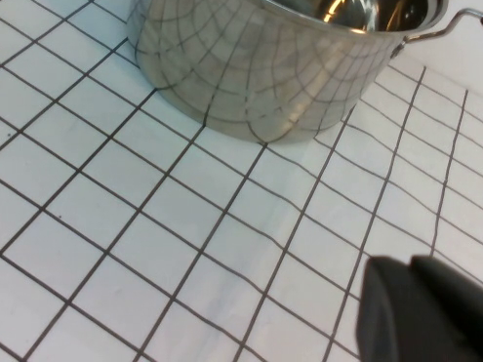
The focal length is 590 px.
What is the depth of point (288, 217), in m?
0.43
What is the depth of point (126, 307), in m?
0.35
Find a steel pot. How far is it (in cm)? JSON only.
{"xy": [269, 40], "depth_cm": 38.3}
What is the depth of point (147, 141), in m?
0.43
